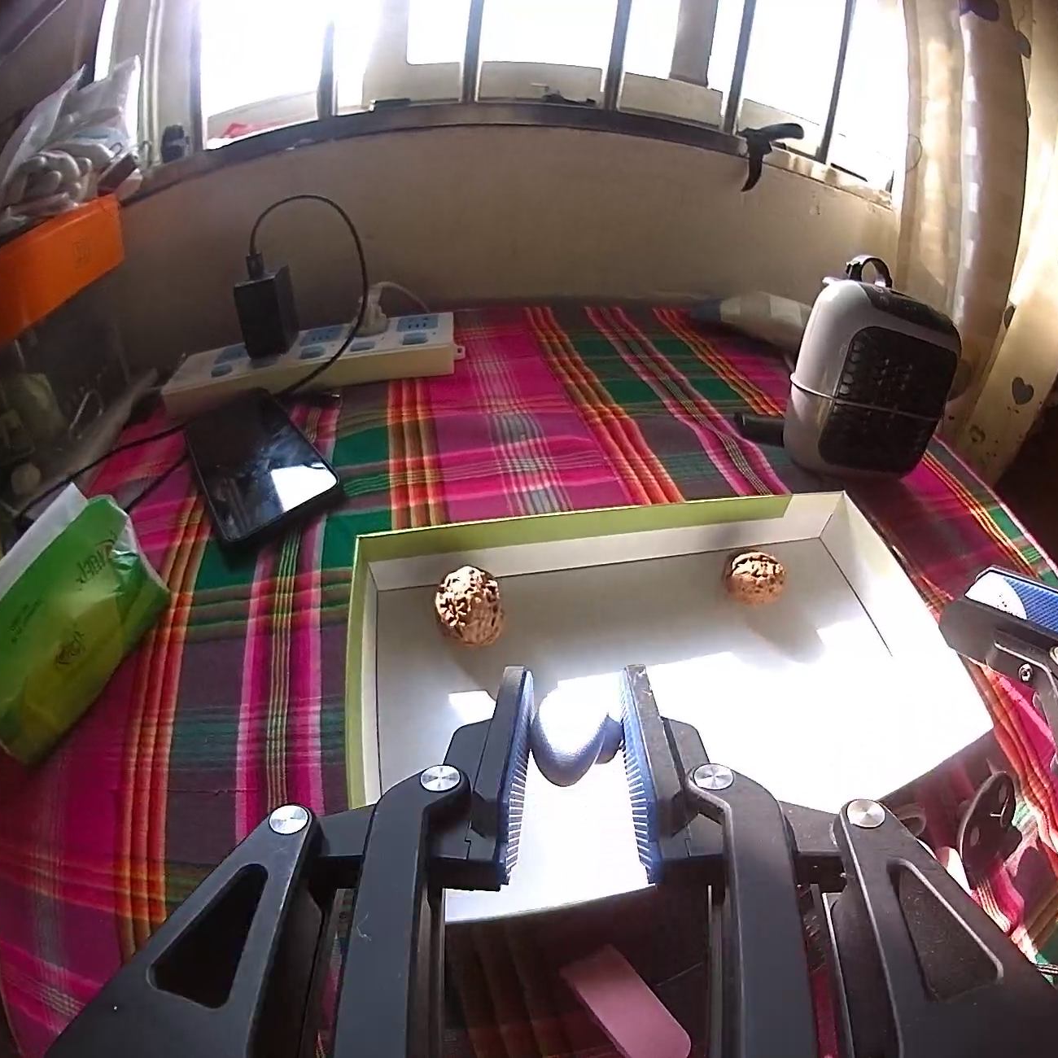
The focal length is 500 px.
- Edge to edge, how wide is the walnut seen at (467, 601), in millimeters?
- 25 millimeters wide.
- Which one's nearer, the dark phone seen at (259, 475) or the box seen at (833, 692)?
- The box is in front.
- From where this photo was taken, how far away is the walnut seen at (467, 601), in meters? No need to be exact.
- 0.18 meters.
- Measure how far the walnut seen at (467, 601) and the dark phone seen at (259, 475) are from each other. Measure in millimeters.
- Around 171 millimeters, point to point.
